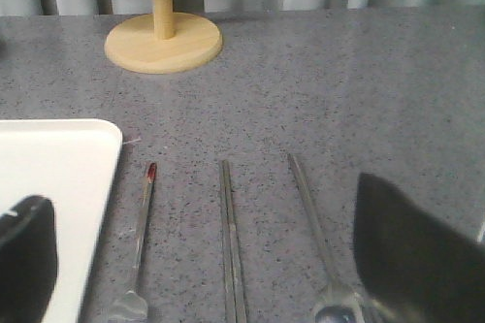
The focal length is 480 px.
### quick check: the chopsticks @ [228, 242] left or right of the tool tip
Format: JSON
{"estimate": "right"}

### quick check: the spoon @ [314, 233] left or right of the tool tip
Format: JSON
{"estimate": "right"}

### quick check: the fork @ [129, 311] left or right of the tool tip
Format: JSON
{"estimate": "left"}

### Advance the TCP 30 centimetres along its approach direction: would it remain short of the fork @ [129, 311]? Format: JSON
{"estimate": false}

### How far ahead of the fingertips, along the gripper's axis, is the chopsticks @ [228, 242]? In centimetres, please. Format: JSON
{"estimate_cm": 19.0}

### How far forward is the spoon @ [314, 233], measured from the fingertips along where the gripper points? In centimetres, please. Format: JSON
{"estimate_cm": 19.6}

